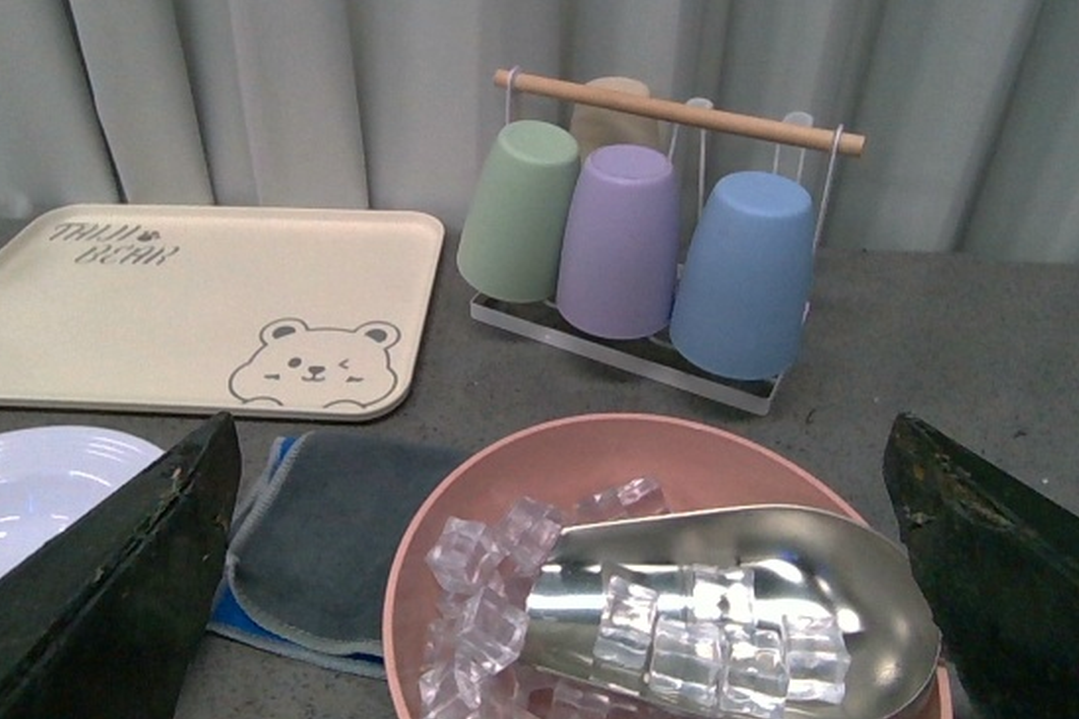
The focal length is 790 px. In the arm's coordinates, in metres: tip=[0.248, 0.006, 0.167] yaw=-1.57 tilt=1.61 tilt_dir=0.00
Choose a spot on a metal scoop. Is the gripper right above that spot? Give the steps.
Metal scoop: pixel (739, 605)
Spot straight below the gripper: below the image
Error right in the image ≈ 0.084 m
Error up in the image ≈ 0.123 m
Image right, in the arm's axes = (cos(yaw), sin(yaw)) = (cos(-1.57), sin(-1.57)) = (0.001, -1.000)
Image up, in the arm's axes = (-sin(yaw), cos(yaw)) = (1.000, 0.001)
Move = error right × image right + error up × image up = 0.084 × (0.001, -1.000) + 0.123 × (1.000, 0.001) = (0.123, -0.084) m
Target = tip + move = (0.248, 0.006) + (0.123, -0.084) = (0.371, -0.078) m
Length of the move = √(0.123² + (-0.084)²) = 0.149 m
Lined up (within 0.02 m)? 0.149 ≥ 0.02, so no
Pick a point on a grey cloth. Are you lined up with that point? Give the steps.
Grey cloth: pixel (335, 534)
Spot straight below the gripper: below the image
Error right in the image ≈ -0.095 m
Error up in the image ≈ 0.223 m
Image right, in the arm's axes = (cos(yaw), sin(yaw)) = (cos(-1.57), sin(-1.57)) = (0.001, -1.000)
Image up, in the arm's axes = (-sin(yaw), cos(yaw)) = (1.000, 0.001)
Move = error right × image right + error up × image up = -0.095 × (0.001, -1.000) + 0.223 × (1.000, 0.001) = (0.223, 0.095) m
Target = tip + move = (0.248, 0.006) + (0.223, 0.095) = (0.471, 0.101) m
Length of the move = √(0.223² + 0.095²) = 0.242 m
Lined up (within 0.02 m)? 0.242 ≥ 0.02, so no
